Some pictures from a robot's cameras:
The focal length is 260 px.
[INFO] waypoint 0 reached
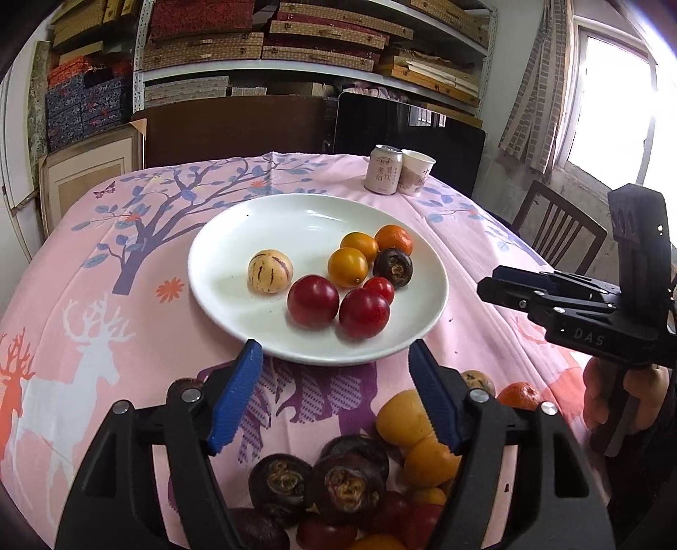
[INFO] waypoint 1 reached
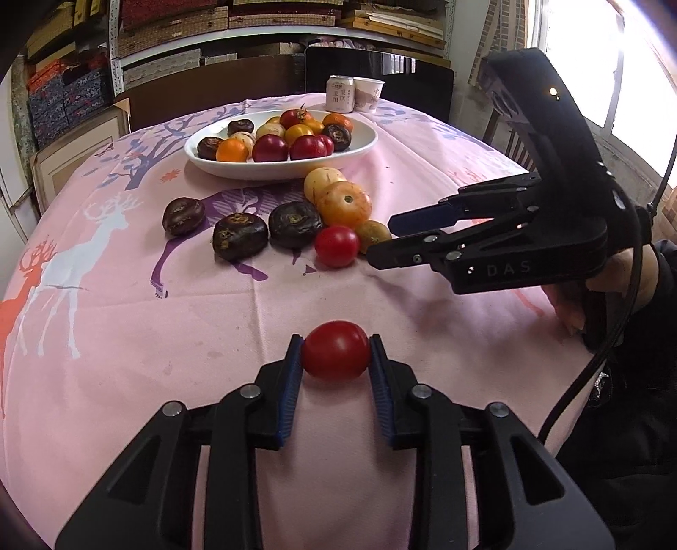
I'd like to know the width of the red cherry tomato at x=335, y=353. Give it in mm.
30 mm
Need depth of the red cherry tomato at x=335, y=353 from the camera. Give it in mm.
107 mm
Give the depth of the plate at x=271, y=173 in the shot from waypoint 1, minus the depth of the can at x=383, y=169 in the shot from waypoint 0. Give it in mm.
-223 mm
